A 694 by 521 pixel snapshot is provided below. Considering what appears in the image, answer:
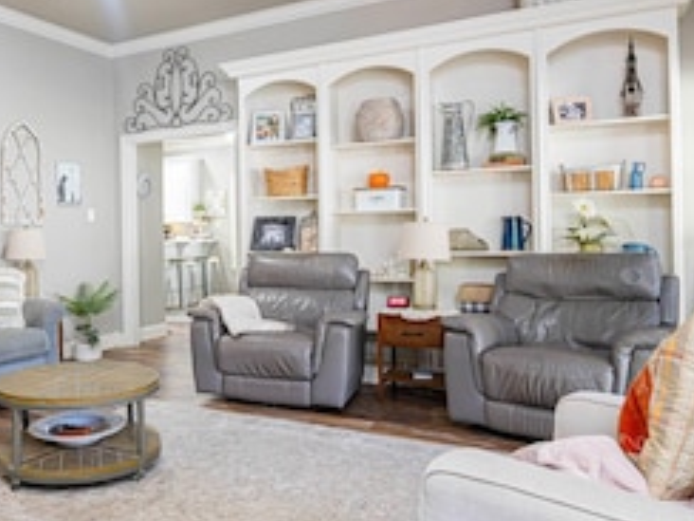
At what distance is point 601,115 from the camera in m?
4.74

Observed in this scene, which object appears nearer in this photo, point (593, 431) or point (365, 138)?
point (593, 431)

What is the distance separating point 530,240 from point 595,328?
0.85m

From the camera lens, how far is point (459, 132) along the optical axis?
487 cm

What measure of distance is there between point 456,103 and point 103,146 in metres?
3.36

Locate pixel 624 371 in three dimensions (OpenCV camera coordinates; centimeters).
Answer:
(128, 52, 353)

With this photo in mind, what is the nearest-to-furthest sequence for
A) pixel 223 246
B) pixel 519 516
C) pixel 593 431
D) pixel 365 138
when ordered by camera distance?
1. pixel 519 516
2. pixel 593 431
3. pixel 365 138
4. pixel 223 246

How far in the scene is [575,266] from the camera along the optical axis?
13.8ft

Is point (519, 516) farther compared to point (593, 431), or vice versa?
point (593, 431)

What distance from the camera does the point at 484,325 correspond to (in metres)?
3.94

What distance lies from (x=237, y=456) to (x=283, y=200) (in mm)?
2729

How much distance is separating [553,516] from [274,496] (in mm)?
1600

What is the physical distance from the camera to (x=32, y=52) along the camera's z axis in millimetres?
5200

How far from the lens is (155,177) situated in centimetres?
651

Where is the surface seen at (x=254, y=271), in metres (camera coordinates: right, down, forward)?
(-0.72, 0.07, 4.67)

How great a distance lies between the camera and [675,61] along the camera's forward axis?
4.33 metres

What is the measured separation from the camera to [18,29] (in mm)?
5033

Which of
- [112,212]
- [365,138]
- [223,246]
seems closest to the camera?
[365,138]

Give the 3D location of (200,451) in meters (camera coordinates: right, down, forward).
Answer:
(-0.77, 0.94, 3.22)

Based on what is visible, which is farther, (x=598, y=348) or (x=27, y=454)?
(x=598, y=348)

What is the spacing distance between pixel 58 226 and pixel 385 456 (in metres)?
3.80

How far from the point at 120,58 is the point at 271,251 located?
8.92 feet

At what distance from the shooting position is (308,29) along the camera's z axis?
17.8 ft
